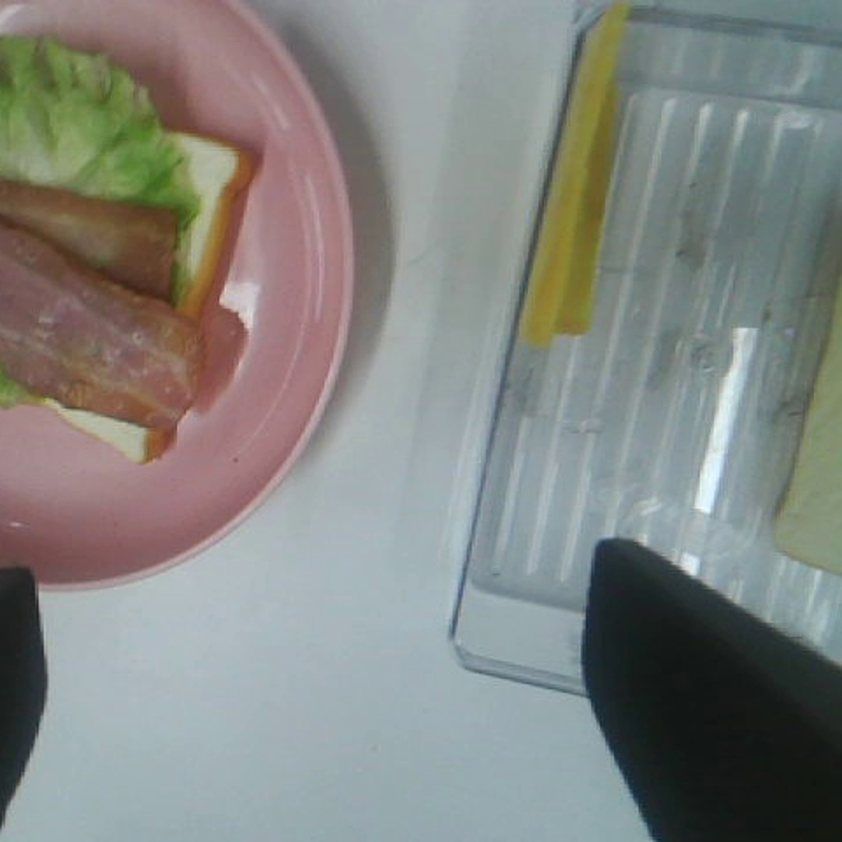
If the camera had to dodge the sandwich at x=13, y=227, which way should it dodge, right or left? Answer: Right
Hit the lettuce at x=18, y=106 sideways toward the farthest side edge of the frame. Which way is that, left or right? Answer: Right
